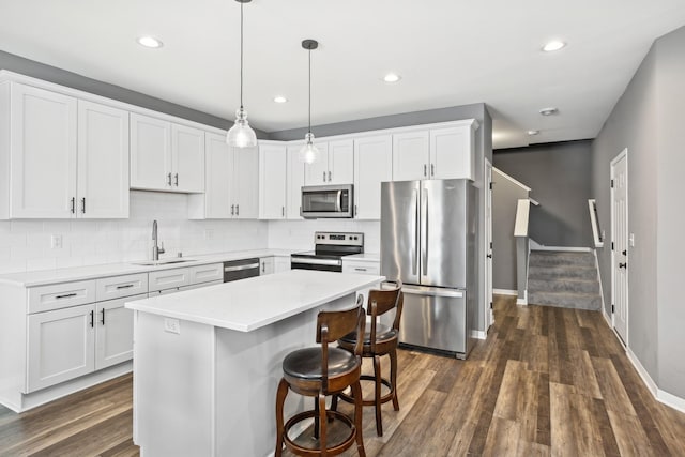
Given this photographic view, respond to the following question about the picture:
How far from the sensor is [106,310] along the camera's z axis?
10.3 ft

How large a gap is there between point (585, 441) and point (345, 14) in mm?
3082

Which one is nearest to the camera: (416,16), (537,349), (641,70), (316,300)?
(316,300)

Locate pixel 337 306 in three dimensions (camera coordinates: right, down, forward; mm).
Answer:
(-35, 563, 2727)

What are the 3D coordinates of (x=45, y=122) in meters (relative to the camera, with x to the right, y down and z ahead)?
(-2.37, -0.84, 3.02)

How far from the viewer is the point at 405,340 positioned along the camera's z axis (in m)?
3.99

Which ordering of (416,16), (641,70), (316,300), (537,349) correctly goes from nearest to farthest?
(316,300)
(416,16)
(641,70)
(537,349)

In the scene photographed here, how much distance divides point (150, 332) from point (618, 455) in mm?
2713

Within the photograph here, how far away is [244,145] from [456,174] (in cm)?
261

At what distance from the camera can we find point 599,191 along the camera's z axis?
19.2ft

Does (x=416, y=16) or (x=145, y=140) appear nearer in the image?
(x=416, y=16)

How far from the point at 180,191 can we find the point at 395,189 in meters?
2.36

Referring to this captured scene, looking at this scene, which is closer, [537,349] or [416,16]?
[416,16]

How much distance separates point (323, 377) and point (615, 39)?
10.4 ft

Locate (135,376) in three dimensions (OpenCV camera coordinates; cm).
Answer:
(-112, 80, 206)

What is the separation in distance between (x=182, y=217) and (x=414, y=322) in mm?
2926

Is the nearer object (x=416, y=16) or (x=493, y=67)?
(x=416, y=16)

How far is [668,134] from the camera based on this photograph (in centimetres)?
279

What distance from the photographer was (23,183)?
114 inches

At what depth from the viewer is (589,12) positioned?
2461mm

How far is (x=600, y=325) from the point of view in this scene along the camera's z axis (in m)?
4.85

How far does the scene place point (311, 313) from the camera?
2.51 metres

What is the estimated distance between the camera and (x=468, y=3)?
2355 mm
